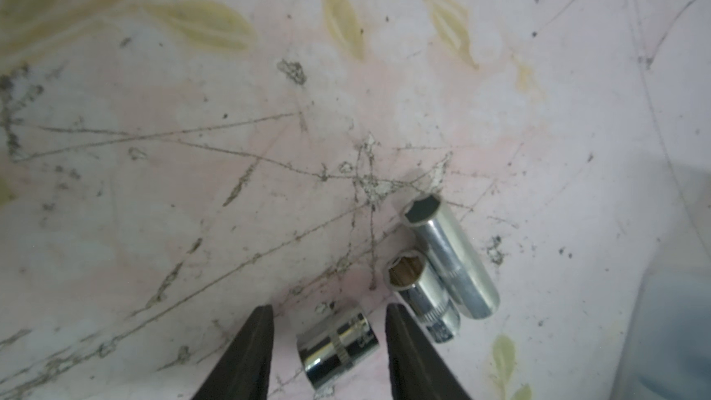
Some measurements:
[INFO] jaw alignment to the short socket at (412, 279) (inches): right: 1 and up: 0
